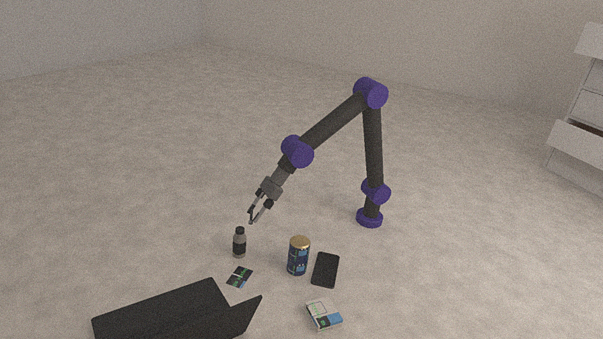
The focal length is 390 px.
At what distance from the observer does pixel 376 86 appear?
1.202 m

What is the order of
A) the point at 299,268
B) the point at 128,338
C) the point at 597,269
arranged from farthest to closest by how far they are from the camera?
the point at 597,269 > the point at 299,268 > the point at 128,338

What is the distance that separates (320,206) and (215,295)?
63.2 cm

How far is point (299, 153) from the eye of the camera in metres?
1.211

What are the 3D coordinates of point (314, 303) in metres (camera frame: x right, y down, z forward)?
(0.038, 0.385, 1.113)

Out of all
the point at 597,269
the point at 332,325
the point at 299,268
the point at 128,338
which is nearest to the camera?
the point at 128,338

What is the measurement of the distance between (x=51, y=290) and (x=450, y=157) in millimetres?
1971

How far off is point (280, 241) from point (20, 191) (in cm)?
101.6

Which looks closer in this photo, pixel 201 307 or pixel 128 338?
pixel 128 338

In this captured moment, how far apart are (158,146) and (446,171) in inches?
58.69

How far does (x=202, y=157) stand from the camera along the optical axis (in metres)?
1.879

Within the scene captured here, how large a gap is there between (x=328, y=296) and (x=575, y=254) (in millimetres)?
1061

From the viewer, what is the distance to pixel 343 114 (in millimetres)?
1228

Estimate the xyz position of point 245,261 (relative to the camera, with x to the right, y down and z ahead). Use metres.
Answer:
(-0.183, 0.305, 1.273)

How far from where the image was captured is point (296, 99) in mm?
2843

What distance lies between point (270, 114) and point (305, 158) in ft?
4.397

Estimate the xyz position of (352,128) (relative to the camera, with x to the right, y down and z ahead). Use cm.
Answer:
(32.2, -26.2, 245.2)

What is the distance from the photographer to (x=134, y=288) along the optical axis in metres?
1.123

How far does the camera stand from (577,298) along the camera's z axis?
1292mm

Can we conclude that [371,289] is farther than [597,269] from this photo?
No

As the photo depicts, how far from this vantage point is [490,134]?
8.664 ft

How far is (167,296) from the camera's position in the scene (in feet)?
3.592
